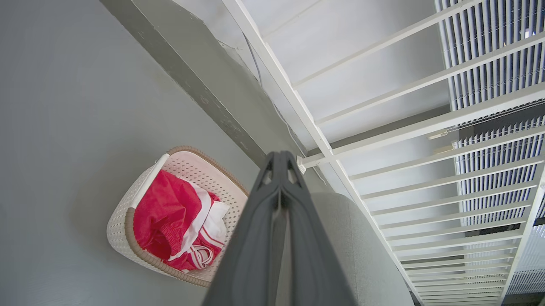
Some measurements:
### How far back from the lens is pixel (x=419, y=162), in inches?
about 36.9in

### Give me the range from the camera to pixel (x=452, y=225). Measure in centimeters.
about 123.0cm

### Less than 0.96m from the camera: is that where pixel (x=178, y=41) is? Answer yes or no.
yes

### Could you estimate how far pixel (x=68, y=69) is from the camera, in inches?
about 16.1in

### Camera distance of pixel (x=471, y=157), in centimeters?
about 91.6cm

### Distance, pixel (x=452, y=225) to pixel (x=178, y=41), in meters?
about 1.716m

